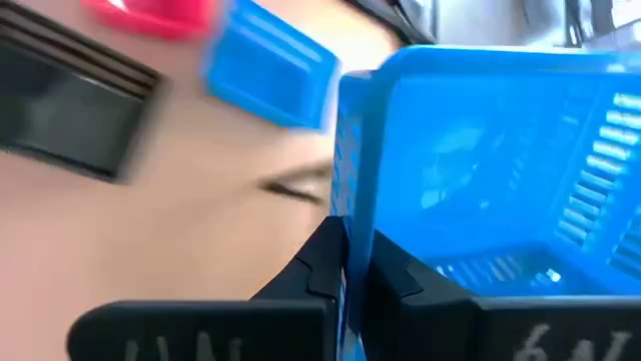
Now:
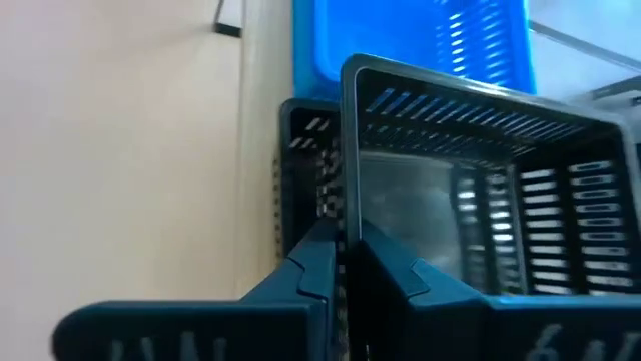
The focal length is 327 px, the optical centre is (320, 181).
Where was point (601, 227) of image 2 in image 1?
out of view
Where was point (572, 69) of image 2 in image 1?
hidden
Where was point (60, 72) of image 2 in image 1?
[137, 224]
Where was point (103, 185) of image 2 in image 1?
hidden
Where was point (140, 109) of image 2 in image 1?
[194, 255]
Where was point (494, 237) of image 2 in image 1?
out of view
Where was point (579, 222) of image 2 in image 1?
out of view
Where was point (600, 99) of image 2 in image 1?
hidden
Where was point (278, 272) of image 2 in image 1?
on the gripper
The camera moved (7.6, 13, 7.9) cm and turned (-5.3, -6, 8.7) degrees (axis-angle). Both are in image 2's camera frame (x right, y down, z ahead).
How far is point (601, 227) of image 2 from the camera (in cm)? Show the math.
In image 1: out of view, so can't triangulate
Depth ≈ 15.5 cm
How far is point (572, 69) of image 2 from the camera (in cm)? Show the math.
In image 1: hidden, so can't triangulate
Depth ≈ 241.5 cm
